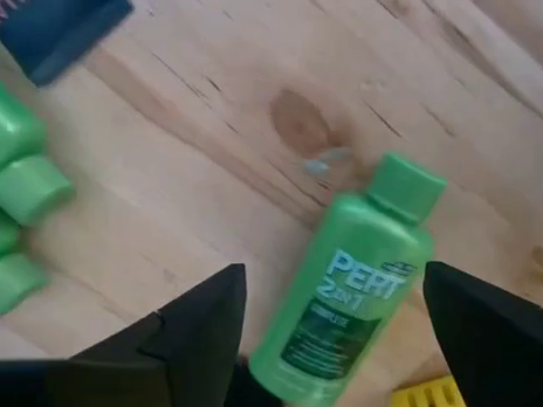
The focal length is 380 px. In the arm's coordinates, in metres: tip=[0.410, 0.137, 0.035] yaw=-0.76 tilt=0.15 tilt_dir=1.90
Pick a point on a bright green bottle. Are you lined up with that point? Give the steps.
Bright green bottle: at (370, 255)
Spot straight below the gripper: (344, 257)
Offset right in the picture ≈ 0.009 m
Offset up in the picture ≈ 0.001 m
Picture right, in the arm's axes = (cos(yaw), sin(yaw)) = (cos(-0.76), sin(-0.76)) = (0.725, -0.689)
Picture up, in the arm's axes = (-sin(yaw), cos(yaw)) = (0.689, 0.725)
Move = offset right × picture right + offset up × picture up = 0.009 × (0.725, -0.689) + 0.001 × (0.689, 0.725) = (0.007, -0.005) m
Target = tip + move = (0.410, 0.137) + (0.007, -0.005) = (0.417, 0.132) m
Length of the move = √(0.007² + (-0.005)²) = 0.009 m
Lined up (within 0.02 m)? 0.009 < 0.02, so yes
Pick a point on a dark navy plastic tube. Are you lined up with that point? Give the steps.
Dark navy plastic tube: at (47, 29)
Spot straight below the gripper: (344, 257)
Offset right in the picture ≈ -0.100 m
Offset up in the picture ≈ 0.070 m
Picture right, in the arm's axes = (cos(yaw), sin(yaw)) = (cos(-0.76), sin(-0.76)) = (0.725, -0.689)
Picture up, in the arm's axes = (-sin(yaw), cos(yaw)) = (0.689, 0.725)
Move = offset right × picture right + offset up × picture up = -0.100 × (0.725, -0.689) + 0.070 × (0.689, 0.725) = (-0.024, 0.120) m
Target = tip + move = (0.410, 0.137) + (-0.024, 0.120) = (0.386, 0.257) m
Length of the move = √((-0.024)² + 0.120²) = 0.122 m
Lined up (within 0.02 m)? 0.122 ≥ 0.02, so no
